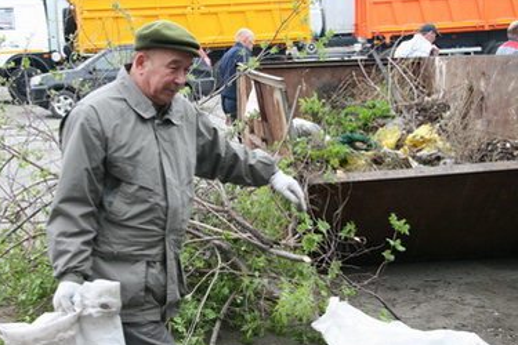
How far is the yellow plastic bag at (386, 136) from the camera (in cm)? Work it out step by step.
Opposite edges: (373, 136), (401, 136)
Real size: about 22.5 cm
Size in pixels = 401 - 373 = 28 px
Focal length: about 760 px
Distance = focal length * real size / size in pixels = 760 * 22.5 / 28 = 610.7 cm
